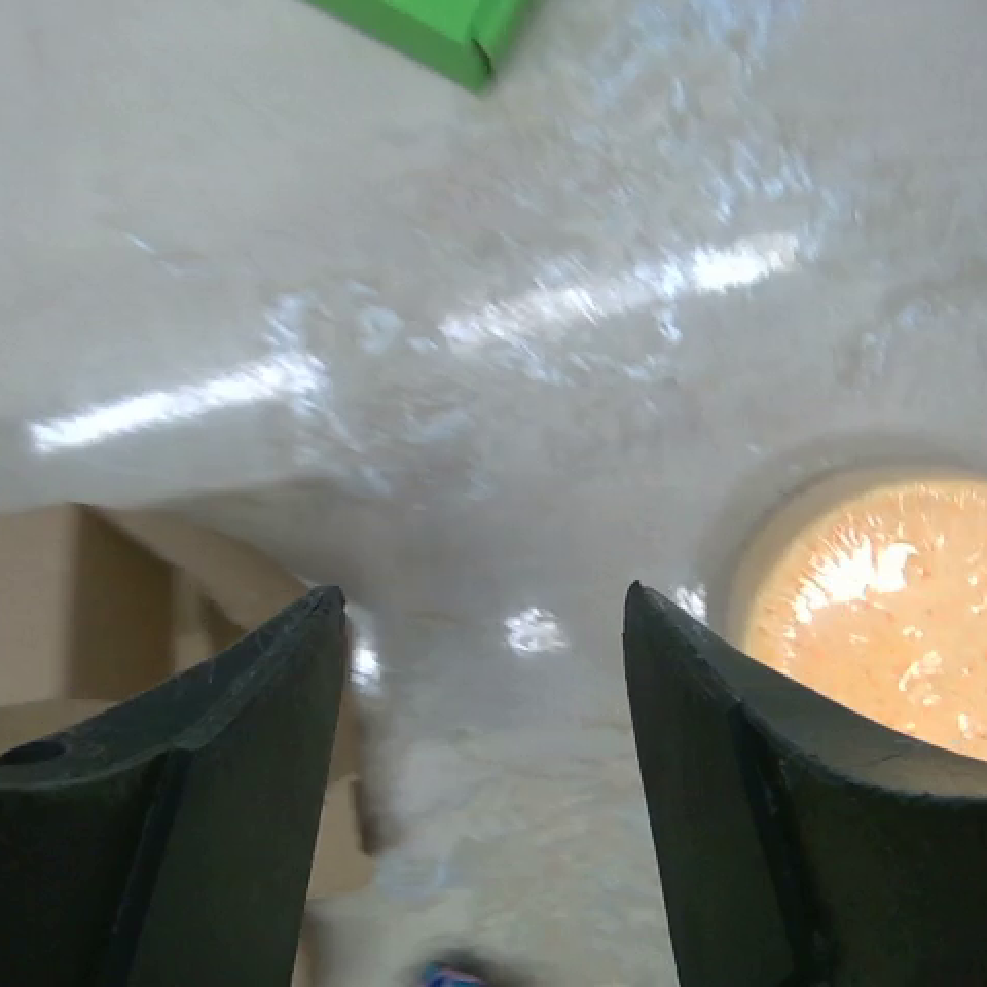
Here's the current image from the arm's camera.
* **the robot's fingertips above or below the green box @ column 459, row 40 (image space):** below
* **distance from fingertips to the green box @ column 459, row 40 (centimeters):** 17.2
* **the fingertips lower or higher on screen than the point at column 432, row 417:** lower
